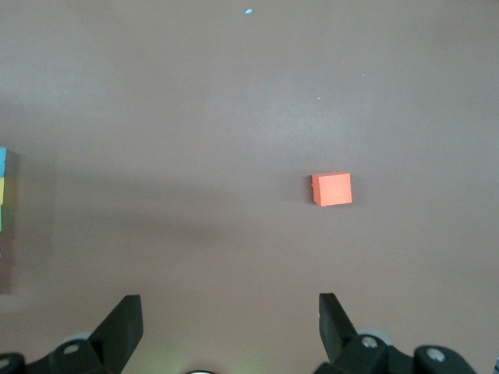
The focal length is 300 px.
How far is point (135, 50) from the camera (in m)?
0.602
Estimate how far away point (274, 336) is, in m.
0.692
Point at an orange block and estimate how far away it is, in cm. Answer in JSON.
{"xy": [331, 186], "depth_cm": 58.9}
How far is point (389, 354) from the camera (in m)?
0.100
